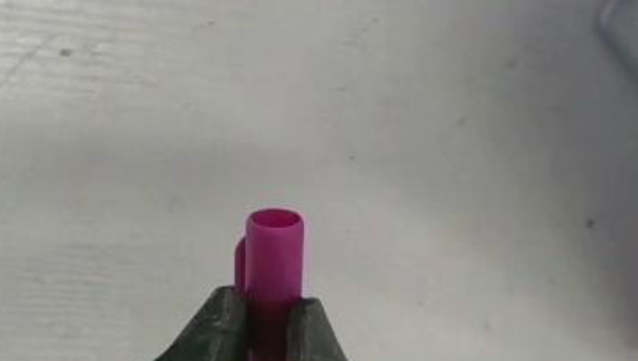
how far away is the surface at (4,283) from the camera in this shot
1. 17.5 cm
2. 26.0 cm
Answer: 2
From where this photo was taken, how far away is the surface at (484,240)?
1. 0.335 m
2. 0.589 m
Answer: 1
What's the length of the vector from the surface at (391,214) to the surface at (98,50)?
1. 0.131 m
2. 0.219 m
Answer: 1
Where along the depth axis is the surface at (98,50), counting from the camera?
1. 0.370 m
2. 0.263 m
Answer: 2
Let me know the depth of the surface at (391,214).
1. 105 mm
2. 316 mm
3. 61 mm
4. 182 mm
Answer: 2
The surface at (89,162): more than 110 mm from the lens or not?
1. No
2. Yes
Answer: 2
